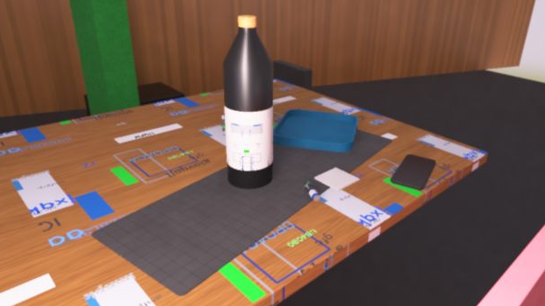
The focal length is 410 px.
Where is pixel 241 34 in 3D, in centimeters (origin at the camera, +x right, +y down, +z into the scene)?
(-5.1, -19.9, 69.0)

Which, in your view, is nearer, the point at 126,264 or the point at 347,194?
the point at 126,264

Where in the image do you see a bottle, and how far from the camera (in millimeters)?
(249, 108), 717 millimeters

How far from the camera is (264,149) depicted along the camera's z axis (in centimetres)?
76.2

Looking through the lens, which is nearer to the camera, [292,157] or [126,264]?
[126,264]

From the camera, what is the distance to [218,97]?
4.206ft

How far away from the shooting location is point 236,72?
0.692 m

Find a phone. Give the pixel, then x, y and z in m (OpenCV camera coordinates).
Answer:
(413,171), at (0.296, 0.040, 0.831)

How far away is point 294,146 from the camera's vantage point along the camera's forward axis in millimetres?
958

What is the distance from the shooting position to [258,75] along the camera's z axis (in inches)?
27.37

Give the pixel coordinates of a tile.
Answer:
[336,179]

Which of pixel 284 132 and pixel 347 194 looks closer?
pixel 347 194

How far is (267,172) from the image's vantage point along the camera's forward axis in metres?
0.789

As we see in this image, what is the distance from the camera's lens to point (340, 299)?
5.033 ft

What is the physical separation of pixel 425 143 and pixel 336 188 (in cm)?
34.0

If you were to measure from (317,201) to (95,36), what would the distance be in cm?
209.5

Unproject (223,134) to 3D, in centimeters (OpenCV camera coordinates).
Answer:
(-11.8, -4.5, 102.4)

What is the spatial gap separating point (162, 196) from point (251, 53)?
0.305m

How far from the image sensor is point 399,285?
5.197 feet

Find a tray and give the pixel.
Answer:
(316, 130)

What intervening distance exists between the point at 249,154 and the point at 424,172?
368 mm
